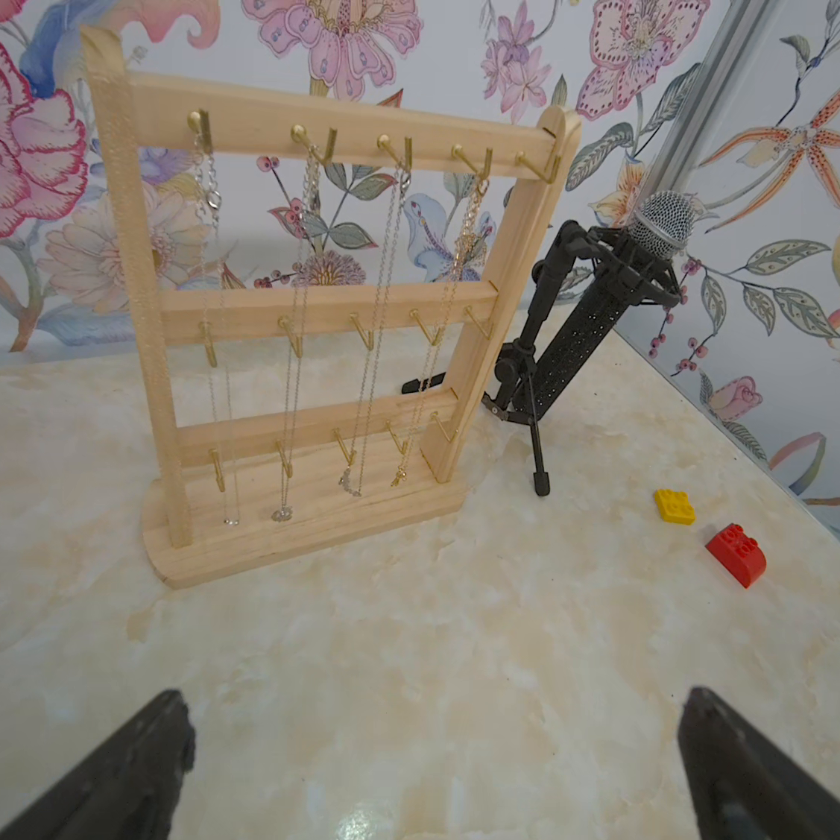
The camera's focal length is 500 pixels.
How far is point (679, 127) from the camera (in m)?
0.66
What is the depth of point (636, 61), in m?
0.57
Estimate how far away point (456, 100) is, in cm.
49.6
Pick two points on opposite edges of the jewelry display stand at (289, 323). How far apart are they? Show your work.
Physical size ≈ 27.4 cm
Edges: (247, 569), (328, 98)
Apparent size = √((328 - 247)² + (569 - 98)²) = 478 px
